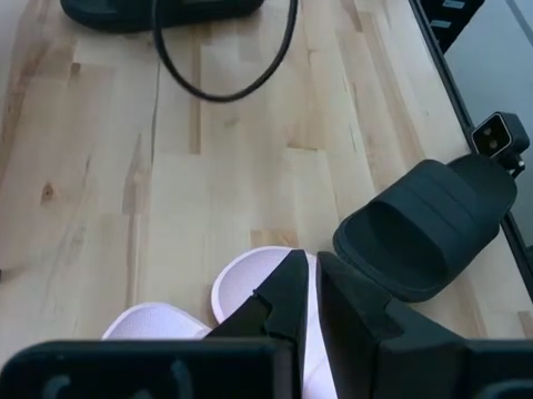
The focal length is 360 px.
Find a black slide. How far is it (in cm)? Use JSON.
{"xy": [413, 237], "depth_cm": 28.9}
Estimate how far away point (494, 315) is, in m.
0.341
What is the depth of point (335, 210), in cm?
35.7
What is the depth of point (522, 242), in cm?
38.2
